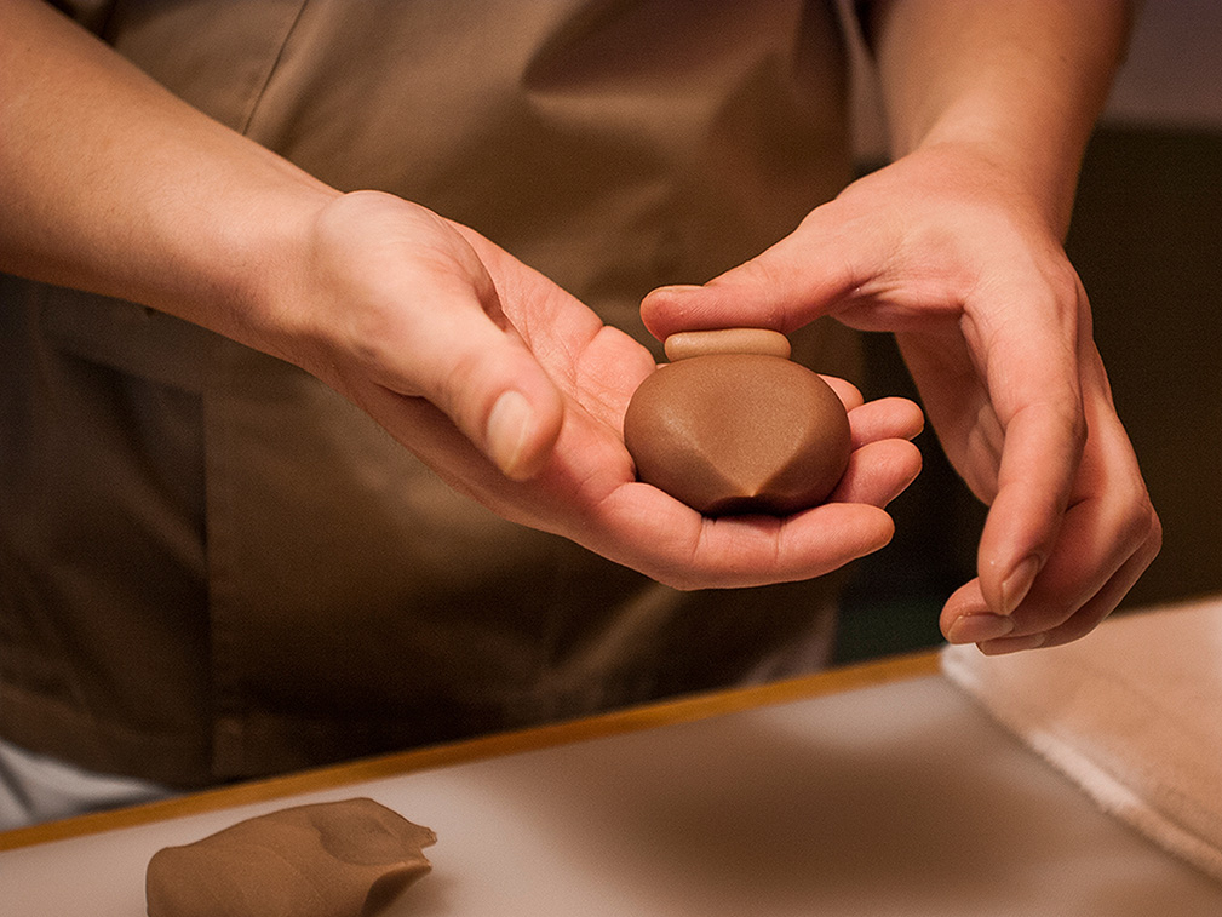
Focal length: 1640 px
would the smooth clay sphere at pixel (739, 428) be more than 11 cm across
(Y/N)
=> N
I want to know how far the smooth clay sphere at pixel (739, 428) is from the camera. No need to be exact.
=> I'd say 39 cm.
